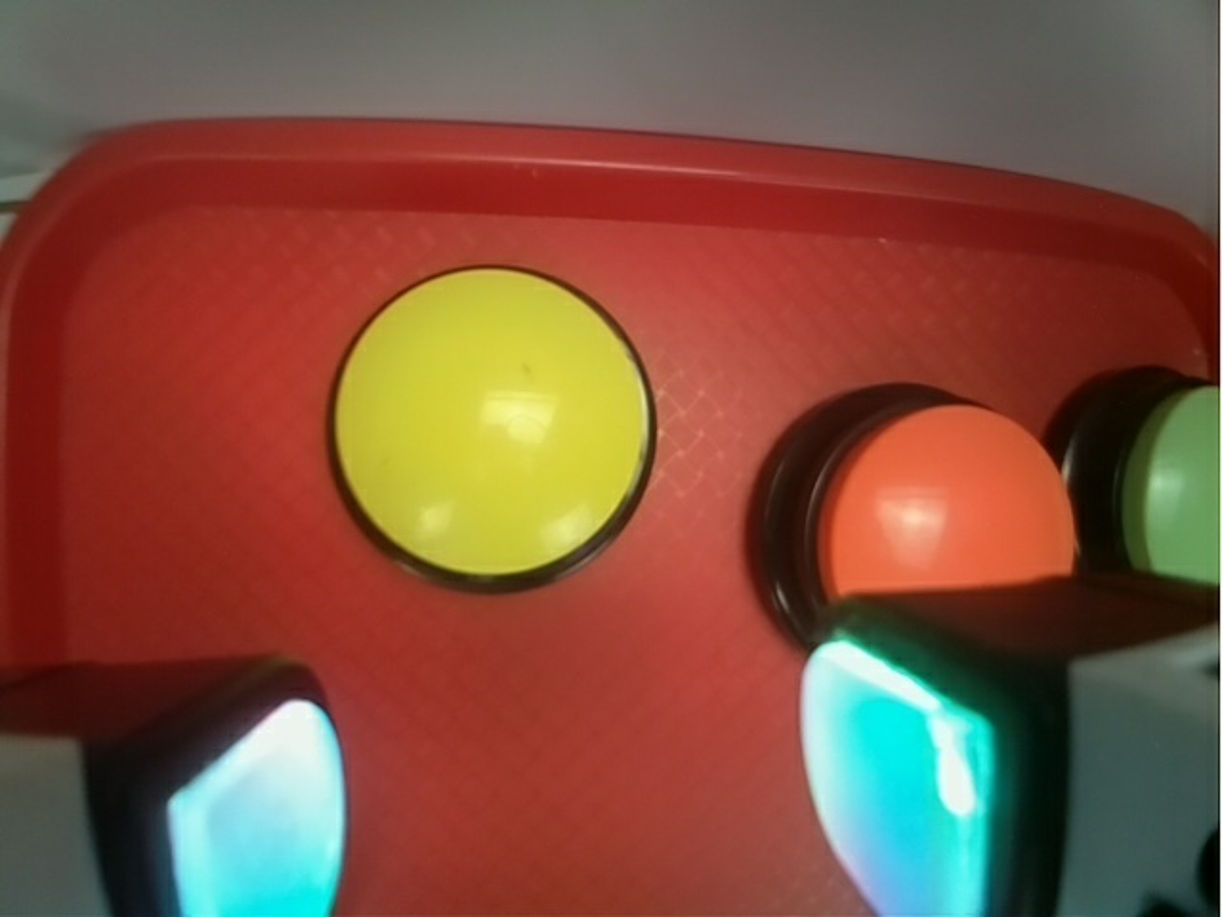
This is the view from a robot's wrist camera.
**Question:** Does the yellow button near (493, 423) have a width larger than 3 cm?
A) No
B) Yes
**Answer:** B

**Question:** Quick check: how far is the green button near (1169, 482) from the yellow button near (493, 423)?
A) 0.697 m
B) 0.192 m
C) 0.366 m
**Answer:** B

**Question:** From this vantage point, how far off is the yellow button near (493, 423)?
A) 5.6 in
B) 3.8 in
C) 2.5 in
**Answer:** A

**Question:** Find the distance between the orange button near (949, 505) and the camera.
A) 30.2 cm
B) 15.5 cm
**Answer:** B

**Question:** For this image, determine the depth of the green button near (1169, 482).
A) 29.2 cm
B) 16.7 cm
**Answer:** B

